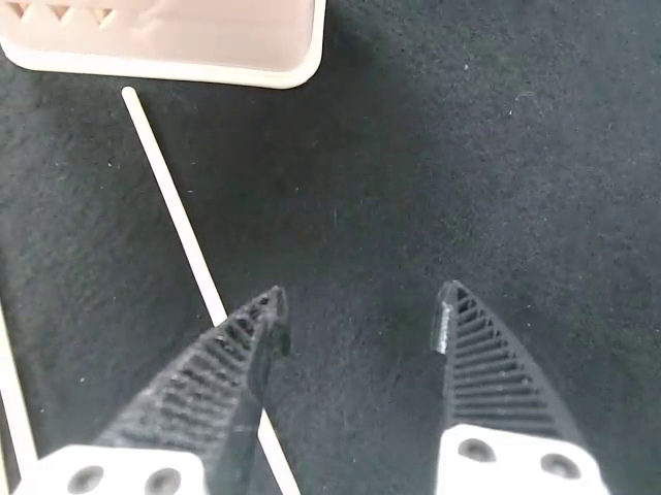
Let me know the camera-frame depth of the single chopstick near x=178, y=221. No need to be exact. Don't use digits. one hundred ninety-four millimetres
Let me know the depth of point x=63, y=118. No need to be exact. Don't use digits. two hundred six millimetres
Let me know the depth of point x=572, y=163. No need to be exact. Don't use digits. two hundred four millimetres
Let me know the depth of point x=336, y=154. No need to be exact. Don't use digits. two hundred three millimetres
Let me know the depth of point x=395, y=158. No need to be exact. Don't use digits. two hundred three millimetres
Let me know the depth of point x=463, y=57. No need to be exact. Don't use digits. two hundred seventeen millimetres
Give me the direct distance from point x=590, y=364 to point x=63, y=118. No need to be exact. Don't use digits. two hundred forty millimetres
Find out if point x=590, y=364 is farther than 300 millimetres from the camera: nope
